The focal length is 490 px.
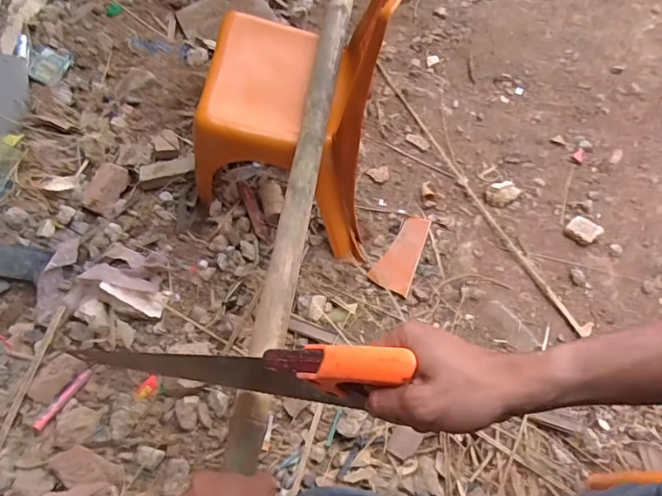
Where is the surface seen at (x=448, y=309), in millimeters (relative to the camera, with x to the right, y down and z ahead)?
(188, 99, 778)

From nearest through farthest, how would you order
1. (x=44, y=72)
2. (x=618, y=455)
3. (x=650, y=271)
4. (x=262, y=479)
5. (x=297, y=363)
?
(x=297, y=363) → (x=262, y=479) → (x=618, y=455) → (x=650, y=271) → (x=44, y=72)

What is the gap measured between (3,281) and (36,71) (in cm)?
47.0

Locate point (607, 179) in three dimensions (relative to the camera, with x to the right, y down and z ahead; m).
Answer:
(0.511, -0.127, 0.903)

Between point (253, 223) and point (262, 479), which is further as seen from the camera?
point (253, 223)

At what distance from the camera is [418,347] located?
1.183 feet

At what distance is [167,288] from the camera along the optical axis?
781 millimetres

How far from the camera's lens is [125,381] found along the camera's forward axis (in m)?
0.720

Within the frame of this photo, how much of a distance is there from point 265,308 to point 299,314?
0.617ft

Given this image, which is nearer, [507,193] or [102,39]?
[507,193]

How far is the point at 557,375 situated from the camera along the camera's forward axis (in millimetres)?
336

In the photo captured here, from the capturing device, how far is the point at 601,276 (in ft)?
2.621

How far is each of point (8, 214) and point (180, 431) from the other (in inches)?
19.14

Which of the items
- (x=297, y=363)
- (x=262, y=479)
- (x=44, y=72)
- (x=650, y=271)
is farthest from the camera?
(x=44, y=72)

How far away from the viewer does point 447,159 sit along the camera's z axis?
0.936 m

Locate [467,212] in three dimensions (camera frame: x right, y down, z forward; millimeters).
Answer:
(242, -64, 867)

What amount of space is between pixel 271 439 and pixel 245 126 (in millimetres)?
446

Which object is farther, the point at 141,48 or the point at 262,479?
the point at 141,48

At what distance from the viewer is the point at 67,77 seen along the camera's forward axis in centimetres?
102.7

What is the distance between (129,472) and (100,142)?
579 mm

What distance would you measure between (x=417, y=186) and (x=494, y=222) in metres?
0.150

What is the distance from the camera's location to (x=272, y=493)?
48.1cm

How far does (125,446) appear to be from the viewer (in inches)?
26.30
